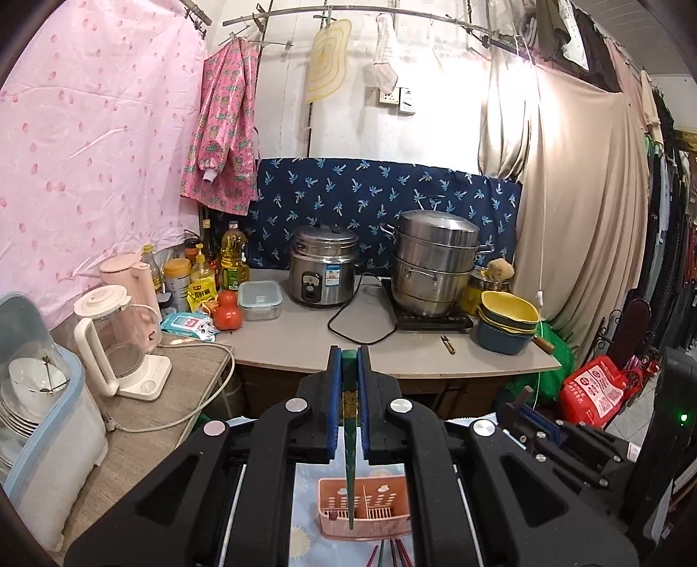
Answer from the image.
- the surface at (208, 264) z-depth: 81.8 cm
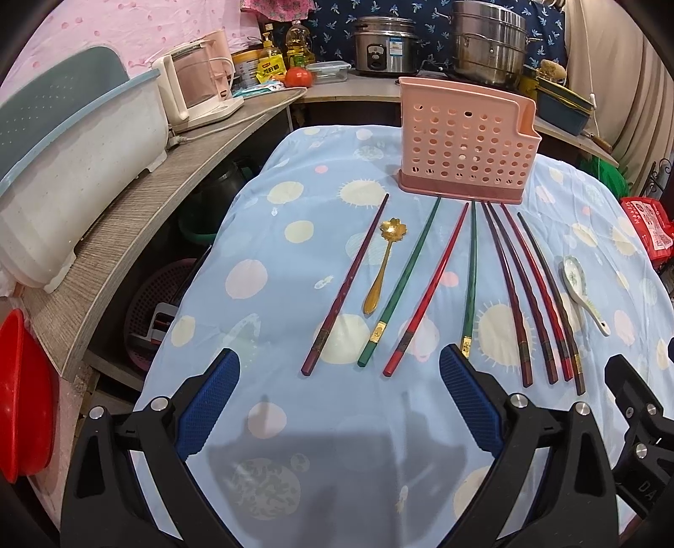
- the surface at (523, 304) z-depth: 20.5 cm
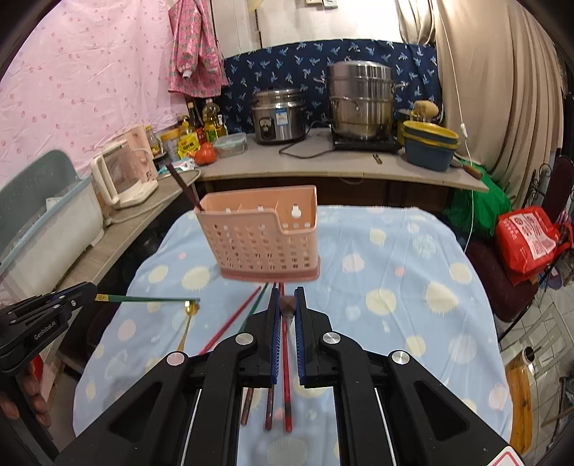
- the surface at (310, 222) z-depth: 36.5 cm
